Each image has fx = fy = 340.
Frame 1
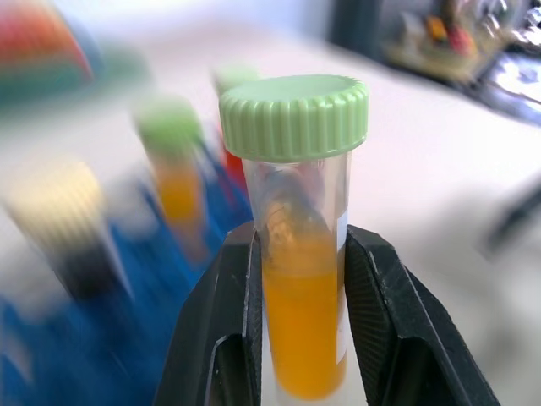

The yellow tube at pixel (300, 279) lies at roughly 8.4 centimeters from the camera.
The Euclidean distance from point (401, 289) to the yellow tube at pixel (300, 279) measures 2.6 centimeters.
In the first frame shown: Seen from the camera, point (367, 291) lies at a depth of 7.2 centimeters.
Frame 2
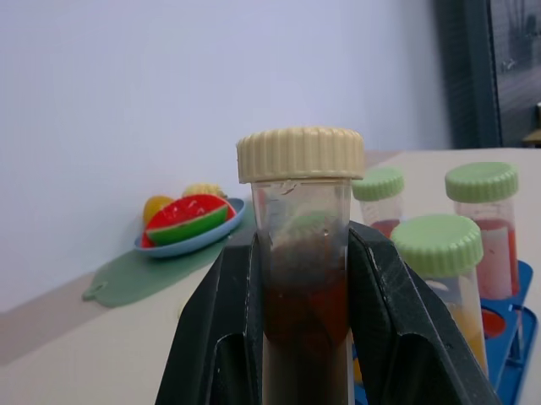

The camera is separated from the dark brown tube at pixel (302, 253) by 7.9 centimeters.
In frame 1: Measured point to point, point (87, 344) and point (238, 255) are 13.9 centimeters apart.
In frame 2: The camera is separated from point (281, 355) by 8.3 centimeters.
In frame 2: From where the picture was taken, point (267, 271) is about 8.3 centimeters away.
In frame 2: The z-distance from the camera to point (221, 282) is 7.0 centimeters.
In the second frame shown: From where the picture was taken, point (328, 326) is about 8.1 centimeters away.
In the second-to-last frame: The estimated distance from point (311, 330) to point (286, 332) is 0.7 centimeters.
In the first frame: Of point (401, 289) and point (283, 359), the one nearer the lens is point (401, 289).
